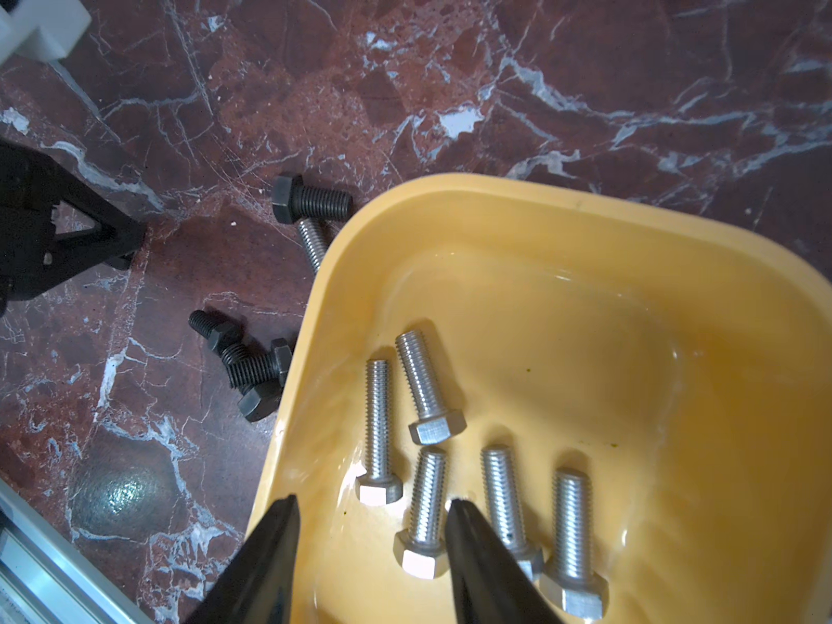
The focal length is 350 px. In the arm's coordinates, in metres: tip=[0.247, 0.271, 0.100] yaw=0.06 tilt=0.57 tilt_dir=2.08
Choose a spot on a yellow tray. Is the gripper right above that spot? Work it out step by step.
Yellow tray: at (643, 345)
Spot straight below the gripper: (412, 439)
Offset right in the picture ≈ 0.100 m
Offset up in the picture ≈ 0.041 m
Picture right, in the arm's axes = (cos(yaw), sin(yaw)) = (cos(0.06), sin(0.06)) = (0.998, 0.060)
Picture up, in the arm's axes = (-sin(yaw), cos(yaw)) = (-0.060, 0.998)
Move = offset right × picture right + offset up × picture up = 0.100 × (0.998, 0.060) + 0.041 × (-0.060, 0.998) = (0.097, 0.047) m
New position = tip + move = (0.247, 0.271) + (0.097, 0.047) = (0.344, 0.318) m
Distance to move = √(0.097² + 0.047²) = 0.108 m
Lined up (within 0.02 m)? 0.108 ≥ 0.02, so no
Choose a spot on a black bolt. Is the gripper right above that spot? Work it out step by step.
Black bolt: at (296, 200)
Spot straight below the gripper: (412, 439)
Offset right in the picture ≈ -0.063 m
Offset up in the picture ≈ 0.110 m
Picture right, in the arm's axes = (cos(yaw), sin(yaw)) = (cos(0.06), sin(0.06)) = (0.998, 0.060)
Picture up, in the arm's axes = (-sin(yaw), cos(yaw)) = (-0.060, 0.998)
Move = offset right × picture right + offset up × picture up = -0.063 × (0.998, 0.060) + 0.110 × (-0.060, 0.998) = (-0.069, 0.106) m
New position = tip + move = (0.247, 0.271) + (-0.069, 0.106) = (0.178, 0.377) m
Distance to move = √((-0.069)² + 0.106²) = 0.126 m
Lined up (within 0.02 m)? 0.126 ≥ 0.02, so no
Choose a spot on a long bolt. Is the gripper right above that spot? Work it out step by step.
Long bolt: at (310, 230)
Spot straight below the gripper: (412, 439)
Offset right in the picture ≈ -0.058 m
Offset up in the picture ≈ 0.097 m
Picture right, in the arm's axes = (cos(yaw), sin(yaw)) = (cos(0.06), sin(0.06)) = (0.998, 0.060)
Picture up, in the arm's axes = (-sin(yaw), cos(yaw)) = (-0.060, 0.998)
Move = offset right × picture right + offset up × picture up = -0.058 × (0.998, 0.060) + 0.097 × (-0.060, 0.998) = (-0.064, 0.093) m
New position = tip + move = (0.247, 0.271) + (-0.064, 0.093) = (0.183, 0.364) m
Distance to move = √((-0.064)² + 0.093²) = 0.113 m
Lined up (within 0.02 m)? 0.113 ≥ 0.02, so no
